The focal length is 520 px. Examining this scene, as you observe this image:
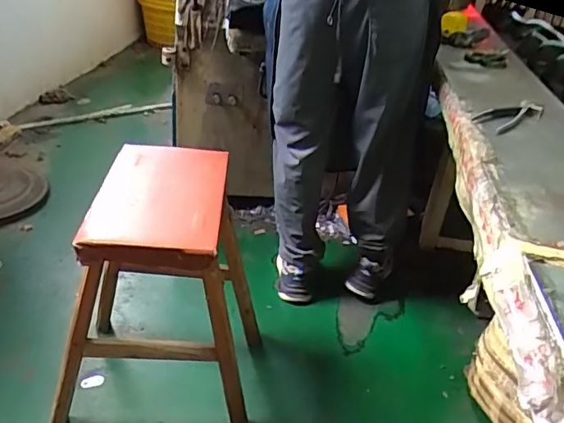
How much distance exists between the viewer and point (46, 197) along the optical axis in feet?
6.089

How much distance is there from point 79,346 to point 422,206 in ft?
4.812

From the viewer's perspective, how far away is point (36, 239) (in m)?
1.648

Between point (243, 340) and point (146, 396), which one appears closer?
point (146, 396)

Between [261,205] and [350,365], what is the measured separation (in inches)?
29.29

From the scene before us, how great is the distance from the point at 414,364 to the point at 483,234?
801 mm

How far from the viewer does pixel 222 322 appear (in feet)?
3.286

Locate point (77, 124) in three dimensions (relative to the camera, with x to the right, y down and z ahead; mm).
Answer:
(-977, -417, 2478)

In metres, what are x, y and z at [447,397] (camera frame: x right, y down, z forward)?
(0.413, 0.464, 1.296)

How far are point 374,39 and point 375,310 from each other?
770 millimetres

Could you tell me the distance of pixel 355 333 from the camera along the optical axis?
4.663ft

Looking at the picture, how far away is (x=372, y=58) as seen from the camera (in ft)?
3.821

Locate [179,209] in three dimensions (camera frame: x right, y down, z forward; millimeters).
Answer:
(-183, -4, 928)

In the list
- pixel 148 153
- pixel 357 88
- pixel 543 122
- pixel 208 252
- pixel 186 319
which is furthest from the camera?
pixel 186 319

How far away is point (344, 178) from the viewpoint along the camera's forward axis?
2.066m

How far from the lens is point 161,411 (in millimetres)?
1141

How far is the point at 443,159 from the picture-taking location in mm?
1911

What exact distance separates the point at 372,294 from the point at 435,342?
0.715 ft

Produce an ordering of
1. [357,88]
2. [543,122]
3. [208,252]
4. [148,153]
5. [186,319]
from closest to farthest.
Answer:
[208,252] → [543,122] → [148,153] → [357,88] → [186,319]

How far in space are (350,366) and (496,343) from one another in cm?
35.9

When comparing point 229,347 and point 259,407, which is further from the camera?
point 259,407

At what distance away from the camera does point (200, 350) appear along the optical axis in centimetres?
100.5

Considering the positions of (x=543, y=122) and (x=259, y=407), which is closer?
(x=543, y=122)
